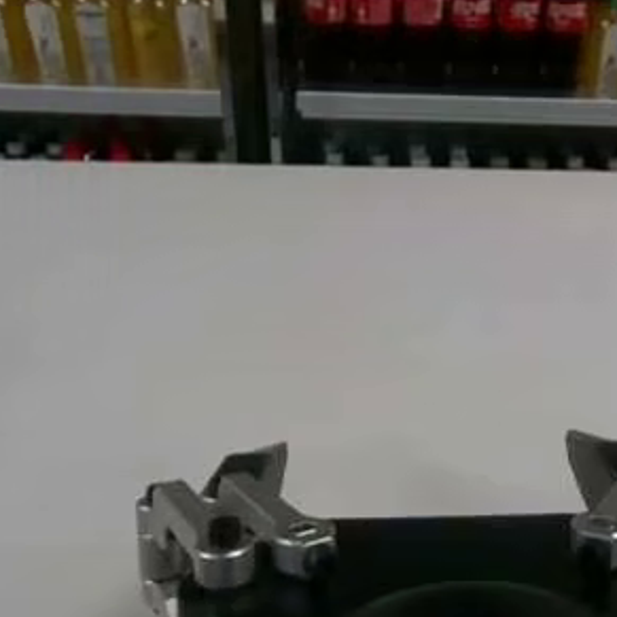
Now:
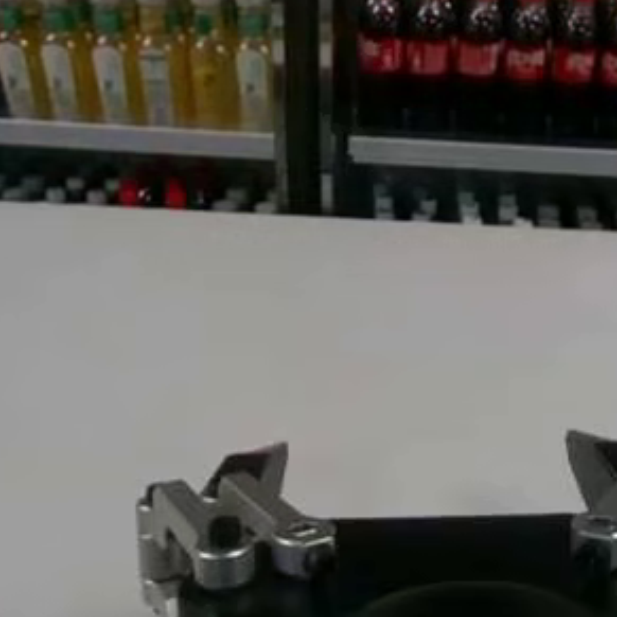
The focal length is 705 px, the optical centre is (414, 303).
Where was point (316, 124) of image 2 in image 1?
[263, 81]
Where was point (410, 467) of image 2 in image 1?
[361, 392]
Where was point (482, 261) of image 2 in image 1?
[430, 202]
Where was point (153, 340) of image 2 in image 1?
[102, 286]
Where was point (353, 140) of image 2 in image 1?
[300, 95]
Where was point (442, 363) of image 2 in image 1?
[391, 297]
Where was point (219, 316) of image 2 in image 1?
[168, 262]
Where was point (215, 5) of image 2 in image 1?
out of view
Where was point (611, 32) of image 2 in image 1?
out of view
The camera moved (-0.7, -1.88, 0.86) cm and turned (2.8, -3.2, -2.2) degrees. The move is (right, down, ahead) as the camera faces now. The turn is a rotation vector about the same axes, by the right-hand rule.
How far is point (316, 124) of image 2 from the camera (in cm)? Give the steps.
In image 1: (263, 81)
Lens distortion: small
Corrected for the turn = (263, 81) rotated by (-2.8, 3.2, 2.2) degrees = (313, 116)
Parallax in y = 116 - 124 = -8 px, too small to triangulate
Depth ~ 98.2 cm
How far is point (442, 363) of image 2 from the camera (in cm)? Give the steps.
In image 1: (391, 297)
Lens distortion: small
Corrected for the turn = (391, 297) rotated by (-2.8, 3.2, 2.2) degrees = (430, 331)
Parallax in y = 331 - 363 = -32 px
Pixels from centre = 331 - 303 = 28 px
Depth = (focal length * move down - pixels from centre * move ahead) / parallax = (705 * (-1.88) - 28 * 0.86) / (-32) = (-1325.4 - 24.08) / (-32) = -1349.48 / (-32) = 42.2 cm
